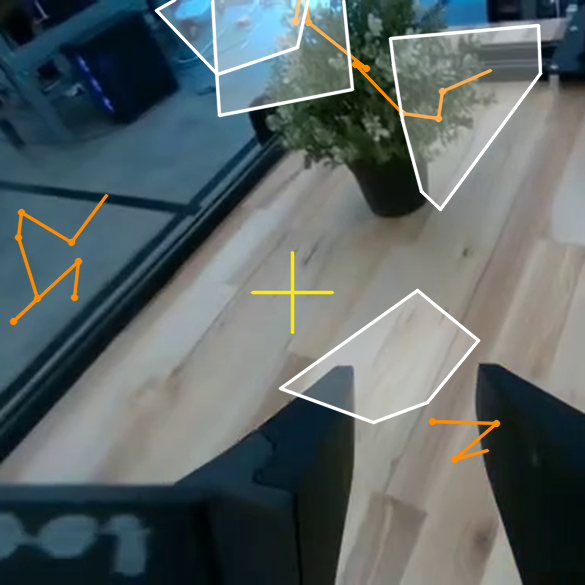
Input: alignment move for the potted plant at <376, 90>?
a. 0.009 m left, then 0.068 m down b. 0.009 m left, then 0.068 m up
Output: b.
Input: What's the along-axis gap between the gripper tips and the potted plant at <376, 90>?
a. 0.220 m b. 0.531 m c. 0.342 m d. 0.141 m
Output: c.
